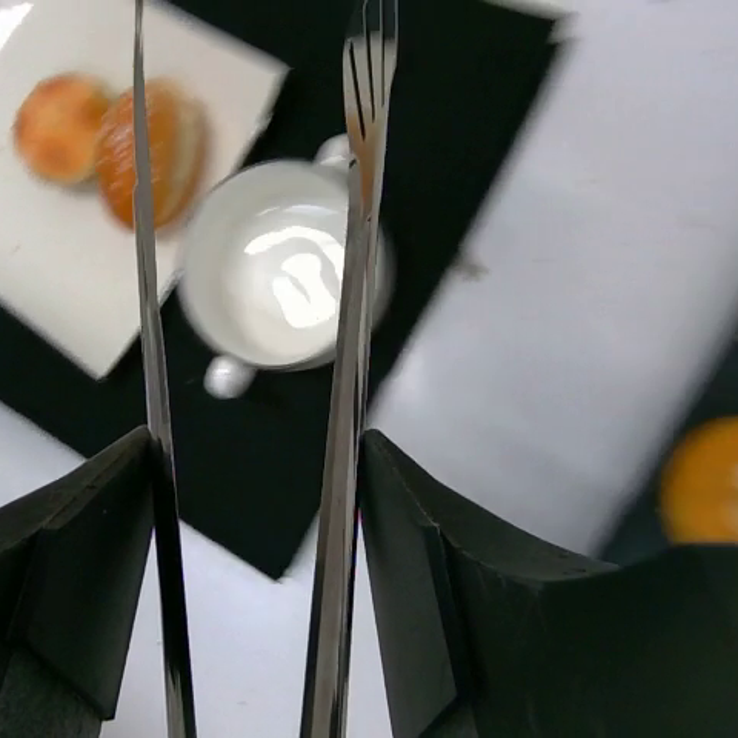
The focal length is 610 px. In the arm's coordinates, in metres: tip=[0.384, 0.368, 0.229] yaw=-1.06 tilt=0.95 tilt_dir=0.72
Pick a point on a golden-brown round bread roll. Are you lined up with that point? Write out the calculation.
Golden-brown round bread roll: at (57, 122)
Going straight down, the gripper lands at: (376, 414)
Error right in the image: about -0.176 m
Error up in the image: about 0.171 m
Image right, in the arm's axes = (cos(yaw), sin(yaw)) = (cos(-1.06), sin(-1.06)) = (0.489, -0.872)
Image up, in the arm's axes = (-sin(yaw), cos(yaw)) = (0.872, 0.489)
Move = error right * image right + error up * image up = -0.176 * (0.489, -0.872) + 0.171 * (0.872, 0.489) = (0.063, 0.237) m
Target = tip + move = (0.384, 0.368) + (0.063, 0.237) = (0.447, 0.605) m
Length of the move = sqrt(0.063^2 + 0.237^2) = 0.245 m
Lined up (within 0.02 m)? 0.245 >= 0.02, so no
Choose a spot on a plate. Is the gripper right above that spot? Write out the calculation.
Plate: at (37, 245)
Going straight down, the gripper lands at: (376, 414)
Error right in the image: about -0.217 m
Error up in the image: about 0.109 m
Image right, in the arm's axes = (cos(yaw), sin(yaw)) = (cos(-1.06), sin(-1.06)) = (0.489, -0.872)
Image up, in the arm's axes = (-sin(yaw), cos(yaw)) = (0.872, 0.489)
Move = error right * image right + error up * image up = -0.217 * (0.489, -0.872) + 0.109 * (0.872, 0.489) = (-0.011, 0.243) m
Target = tip + move = (0.384, 0.368) + (-0.011, 0.243) = (0.373, 0.611) m
Length of the move = sqrt((-0.011)^2 + 0.243^2) = 0.243 m
Lined up (within 0.02 m)? 0.243 >= 0.02, so no
